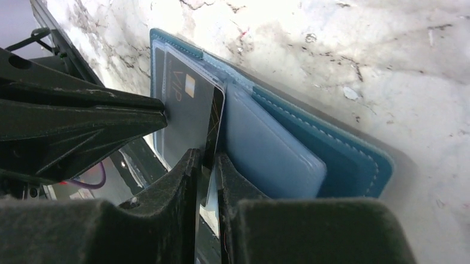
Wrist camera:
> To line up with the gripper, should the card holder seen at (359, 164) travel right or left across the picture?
Left
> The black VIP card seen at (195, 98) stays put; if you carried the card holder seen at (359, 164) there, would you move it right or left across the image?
Left
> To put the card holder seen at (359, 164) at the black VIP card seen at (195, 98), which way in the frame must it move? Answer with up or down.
Up
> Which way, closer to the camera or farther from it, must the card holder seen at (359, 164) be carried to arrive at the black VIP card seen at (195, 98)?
Farther
